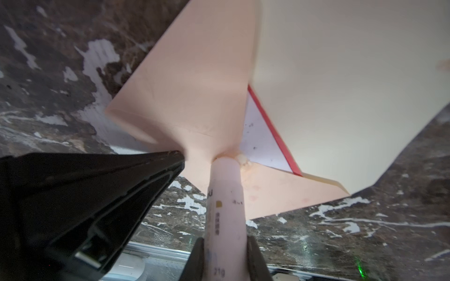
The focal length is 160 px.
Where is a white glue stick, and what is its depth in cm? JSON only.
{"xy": [225, 237], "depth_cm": 8.1}
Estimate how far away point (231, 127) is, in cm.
10.1
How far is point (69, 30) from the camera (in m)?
0.08
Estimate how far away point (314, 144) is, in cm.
10.2
